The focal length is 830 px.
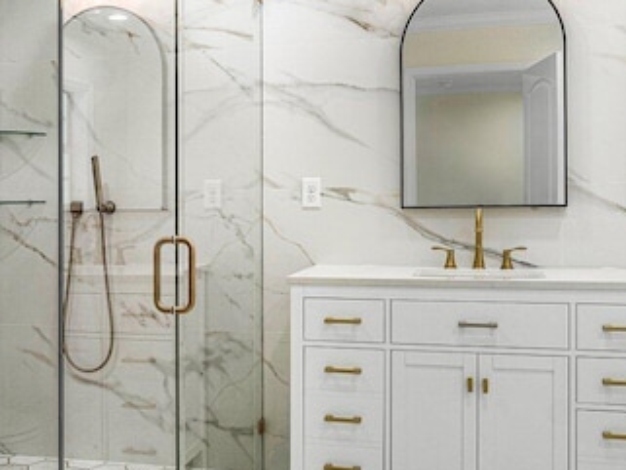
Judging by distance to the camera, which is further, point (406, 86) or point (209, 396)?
point (406, 86)

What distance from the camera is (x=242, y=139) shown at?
314cm

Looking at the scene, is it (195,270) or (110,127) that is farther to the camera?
(195,270)

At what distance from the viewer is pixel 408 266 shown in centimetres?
335

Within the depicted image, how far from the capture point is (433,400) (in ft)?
9.40

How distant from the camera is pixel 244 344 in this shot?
3180 mm

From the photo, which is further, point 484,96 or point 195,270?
point 484,96

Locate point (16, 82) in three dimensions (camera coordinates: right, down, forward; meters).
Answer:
(-0.59, -0.30, 1.59)

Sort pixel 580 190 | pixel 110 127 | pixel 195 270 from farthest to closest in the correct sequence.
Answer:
1. pixel 580 190
2. pixel 195 270
3. pixel 110 127

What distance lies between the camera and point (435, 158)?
3.30 m

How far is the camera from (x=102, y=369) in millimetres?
1920

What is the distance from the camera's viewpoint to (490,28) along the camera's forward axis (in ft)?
10.7

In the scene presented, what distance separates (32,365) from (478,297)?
162 cm

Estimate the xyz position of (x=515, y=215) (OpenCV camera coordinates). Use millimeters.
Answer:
(781, -78, 3276)

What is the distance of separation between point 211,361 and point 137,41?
1.14m

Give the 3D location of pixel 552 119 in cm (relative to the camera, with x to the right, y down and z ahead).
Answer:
(91, -44, 322)

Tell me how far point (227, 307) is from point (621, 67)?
1732 mm

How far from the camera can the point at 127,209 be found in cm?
208

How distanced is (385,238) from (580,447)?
1.06 metres

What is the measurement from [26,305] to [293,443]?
1.53 meters

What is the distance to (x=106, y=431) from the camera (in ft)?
6.33

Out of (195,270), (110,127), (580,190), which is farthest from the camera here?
(580,190)

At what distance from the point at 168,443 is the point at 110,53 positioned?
110 centimetres
